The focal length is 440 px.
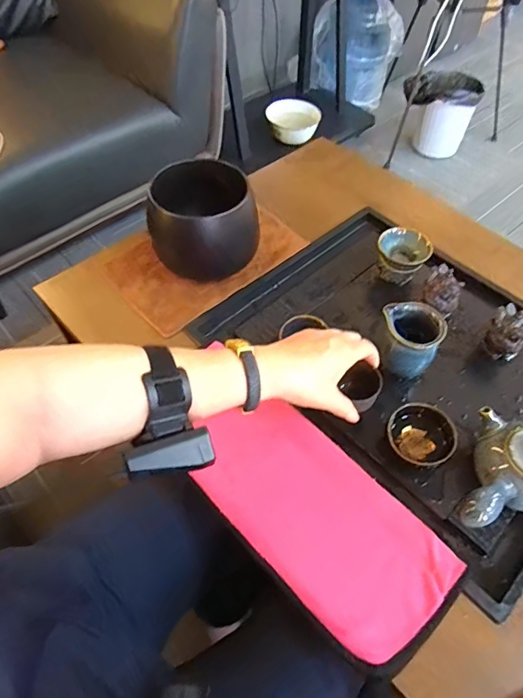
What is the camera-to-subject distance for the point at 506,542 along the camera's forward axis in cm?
45.1

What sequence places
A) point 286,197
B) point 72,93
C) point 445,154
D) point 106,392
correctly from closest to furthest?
point 106,392
point 286,197
point 72,93
point 445,154

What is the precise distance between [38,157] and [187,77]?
0.484 m

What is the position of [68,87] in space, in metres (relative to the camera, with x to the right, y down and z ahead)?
(-0.572, -0.778, 1.410)

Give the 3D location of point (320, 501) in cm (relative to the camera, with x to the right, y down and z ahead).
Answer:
(6.5, 16.6, 47.3)

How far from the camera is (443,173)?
1707 mm

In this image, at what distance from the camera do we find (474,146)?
1814 mm

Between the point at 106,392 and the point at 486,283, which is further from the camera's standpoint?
the point at 486,283

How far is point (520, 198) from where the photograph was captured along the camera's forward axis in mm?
1613

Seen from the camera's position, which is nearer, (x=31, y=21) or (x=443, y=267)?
(x=443, y=267)

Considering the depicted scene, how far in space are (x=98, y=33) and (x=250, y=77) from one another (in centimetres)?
77.3

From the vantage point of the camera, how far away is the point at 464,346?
0.590 meters

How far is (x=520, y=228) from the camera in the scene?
5.000ft

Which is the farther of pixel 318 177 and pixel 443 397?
pixel 318 177

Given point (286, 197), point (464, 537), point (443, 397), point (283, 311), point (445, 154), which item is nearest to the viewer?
point (464, 537)

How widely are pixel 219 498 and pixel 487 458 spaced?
0.288 meters

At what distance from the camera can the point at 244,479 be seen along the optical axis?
48.2 centimetres

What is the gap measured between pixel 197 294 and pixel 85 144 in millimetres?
779

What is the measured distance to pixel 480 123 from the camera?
188.1 centimetres

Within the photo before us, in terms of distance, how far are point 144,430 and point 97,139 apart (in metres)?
1.060

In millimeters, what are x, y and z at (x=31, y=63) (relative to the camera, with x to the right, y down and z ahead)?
(-659, -823, 1374)

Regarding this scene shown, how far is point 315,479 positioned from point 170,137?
3.583ft

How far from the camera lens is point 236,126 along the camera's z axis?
4.798 ft
